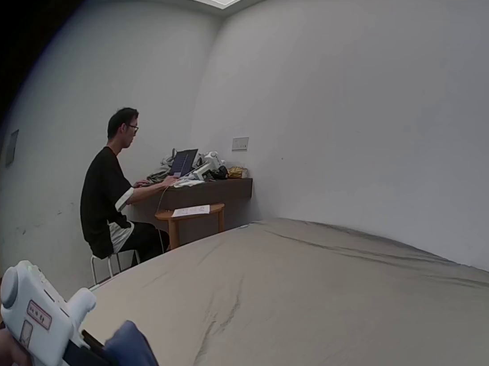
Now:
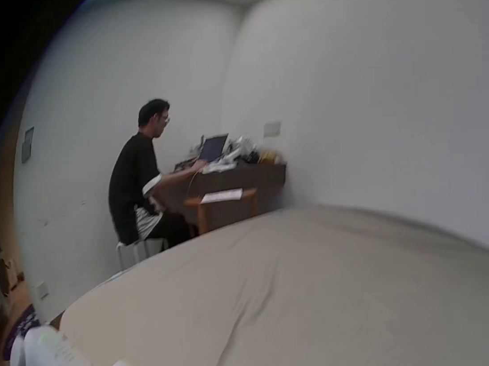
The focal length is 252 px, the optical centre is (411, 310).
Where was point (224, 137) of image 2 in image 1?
[194, 151]
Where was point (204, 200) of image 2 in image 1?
[174, 214]
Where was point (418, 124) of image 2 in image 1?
[377, 141]
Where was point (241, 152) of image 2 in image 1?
[210, 167]
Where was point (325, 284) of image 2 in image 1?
[287, 296]
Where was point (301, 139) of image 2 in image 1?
[267, 154]
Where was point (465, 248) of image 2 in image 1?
[420, 258]
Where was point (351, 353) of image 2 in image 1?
[309, 356]
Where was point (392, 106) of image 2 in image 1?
[353, 123]
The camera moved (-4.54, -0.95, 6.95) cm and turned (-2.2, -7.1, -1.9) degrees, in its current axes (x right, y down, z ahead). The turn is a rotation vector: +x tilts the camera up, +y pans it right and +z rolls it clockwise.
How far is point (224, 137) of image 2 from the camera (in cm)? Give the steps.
Same point in image 1: (194, 151)
Lens distortion: too large to triangulate
Estimated depth ~ 105.9 cm
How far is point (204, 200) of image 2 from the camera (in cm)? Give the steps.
Same point in image 1: (174, 214)
Lens distortion: too large to triangulate
Estimated depth ~ 90.3 cm
